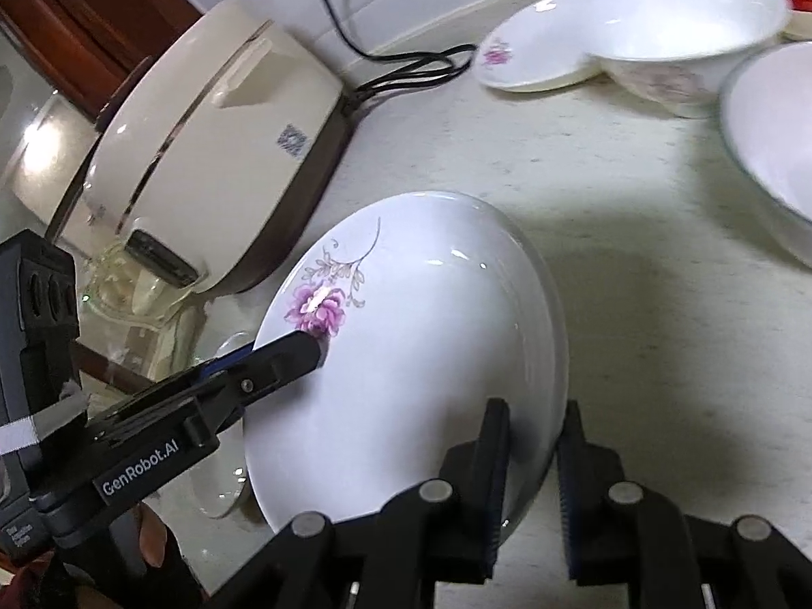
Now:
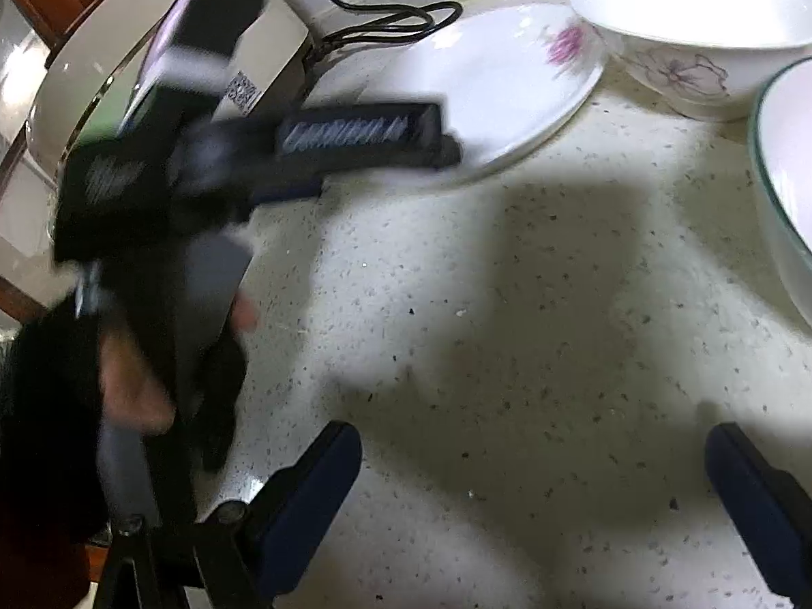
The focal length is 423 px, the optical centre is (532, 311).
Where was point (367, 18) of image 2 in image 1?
[393, 66]
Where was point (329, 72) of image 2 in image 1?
[367, 118]
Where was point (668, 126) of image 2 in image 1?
[667, 127]
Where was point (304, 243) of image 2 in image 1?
hidden
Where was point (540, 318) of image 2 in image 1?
[586, 288]
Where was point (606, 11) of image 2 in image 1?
[602, 44]
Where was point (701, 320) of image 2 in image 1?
[710, 269]
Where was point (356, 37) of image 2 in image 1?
[386, 85]
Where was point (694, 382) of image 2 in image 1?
[711, 316]
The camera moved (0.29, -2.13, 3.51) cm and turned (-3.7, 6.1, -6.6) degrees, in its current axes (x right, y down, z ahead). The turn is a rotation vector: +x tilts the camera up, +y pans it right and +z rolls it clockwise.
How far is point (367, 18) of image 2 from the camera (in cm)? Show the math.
Same point in image 1: (393, 66)
Lens distortion: too large to triangulate
Depth ≈ 30.5 cm
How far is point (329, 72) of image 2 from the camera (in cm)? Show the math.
Same point in image 1: (367, 118)
Lens distortion: too large to triangulate
Depth ≈ 32.8 cm
